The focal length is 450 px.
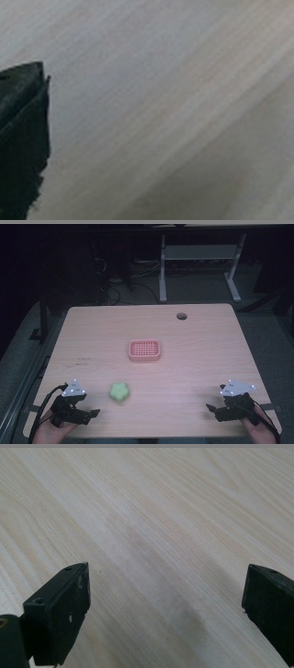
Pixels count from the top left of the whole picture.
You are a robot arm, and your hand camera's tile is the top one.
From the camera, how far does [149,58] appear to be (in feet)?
0.47

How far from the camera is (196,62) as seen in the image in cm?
14.5

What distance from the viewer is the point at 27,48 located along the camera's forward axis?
0.14 metres

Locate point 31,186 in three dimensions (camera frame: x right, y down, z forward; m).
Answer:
(-0.022, 0.014, 0.088)

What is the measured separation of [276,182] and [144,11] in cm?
6.9

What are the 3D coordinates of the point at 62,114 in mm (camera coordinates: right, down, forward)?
(-26, 1, 141)

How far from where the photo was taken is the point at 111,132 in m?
0.14

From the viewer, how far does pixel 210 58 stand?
14.5 centimetres

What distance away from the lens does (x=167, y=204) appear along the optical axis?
5.34 inches

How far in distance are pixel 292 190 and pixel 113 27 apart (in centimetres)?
7.6

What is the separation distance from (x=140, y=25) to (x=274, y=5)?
0.05 m

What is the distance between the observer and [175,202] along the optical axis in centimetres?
13.6

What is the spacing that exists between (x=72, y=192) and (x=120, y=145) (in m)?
0.02

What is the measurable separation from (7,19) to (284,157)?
0.10m

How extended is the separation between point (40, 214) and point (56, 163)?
15 mm

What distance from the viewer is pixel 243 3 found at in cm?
14.9

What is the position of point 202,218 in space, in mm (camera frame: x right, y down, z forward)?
(16, 32, 135)

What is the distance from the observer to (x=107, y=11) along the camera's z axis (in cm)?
14.8
